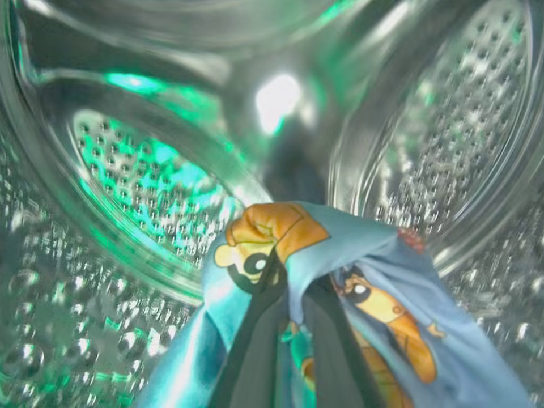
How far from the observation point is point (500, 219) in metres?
0.27

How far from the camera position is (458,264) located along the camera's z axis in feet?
0.98

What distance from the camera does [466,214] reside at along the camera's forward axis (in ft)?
0.95

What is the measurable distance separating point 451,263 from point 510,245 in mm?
63

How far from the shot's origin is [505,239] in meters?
0.26

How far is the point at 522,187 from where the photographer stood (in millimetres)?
252

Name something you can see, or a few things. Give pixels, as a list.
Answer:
- clothes [379,272]
- steel drum [140,181]

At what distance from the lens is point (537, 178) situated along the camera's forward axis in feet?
0.79

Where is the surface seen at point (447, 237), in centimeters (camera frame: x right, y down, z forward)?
(19.6, 3.8, 30.3)

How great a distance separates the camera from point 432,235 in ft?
0.99

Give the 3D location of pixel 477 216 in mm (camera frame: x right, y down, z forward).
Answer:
(218, 13, 284)

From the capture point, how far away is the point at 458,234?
297mm
